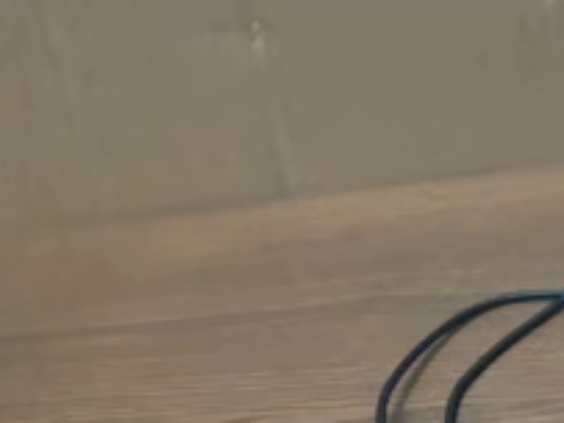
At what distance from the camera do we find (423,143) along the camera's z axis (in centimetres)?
62.1

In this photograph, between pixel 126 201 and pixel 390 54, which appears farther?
pixel 126 201

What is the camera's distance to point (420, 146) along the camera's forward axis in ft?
2.044

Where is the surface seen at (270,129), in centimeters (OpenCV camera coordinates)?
(-0.7, -5.7, 64.4)

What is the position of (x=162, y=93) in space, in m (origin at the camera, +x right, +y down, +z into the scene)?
(-0.083, -0.082, 0.652)

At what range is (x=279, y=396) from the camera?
1.430 feet

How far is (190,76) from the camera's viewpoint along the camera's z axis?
0.642m

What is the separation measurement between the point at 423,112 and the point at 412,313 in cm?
18.2

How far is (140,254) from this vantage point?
24.65 inches

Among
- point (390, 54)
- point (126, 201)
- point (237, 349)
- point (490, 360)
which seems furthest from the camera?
point (126, 201)

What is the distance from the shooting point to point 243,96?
25.13 inches

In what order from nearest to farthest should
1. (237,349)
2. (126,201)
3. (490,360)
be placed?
(490,360), (237,349), (126,201)

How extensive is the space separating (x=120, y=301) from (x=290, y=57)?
0.653ft

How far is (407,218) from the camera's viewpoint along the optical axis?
58.3 cm

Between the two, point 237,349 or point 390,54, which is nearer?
point 237,349

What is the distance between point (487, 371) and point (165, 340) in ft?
0.617

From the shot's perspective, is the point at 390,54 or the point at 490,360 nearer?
the point at 490,360

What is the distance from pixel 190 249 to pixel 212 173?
0.252 ft

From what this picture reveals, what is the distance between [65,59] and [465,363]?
38.1 centimetres

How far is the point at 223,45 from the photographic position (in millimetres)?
627

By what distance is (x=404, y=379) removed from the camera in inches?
16.70

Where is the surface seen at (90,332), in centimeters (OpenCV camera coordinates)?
(-11.3, 7.3, 54.1)

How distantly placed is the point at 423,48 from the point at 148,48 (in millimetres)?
190
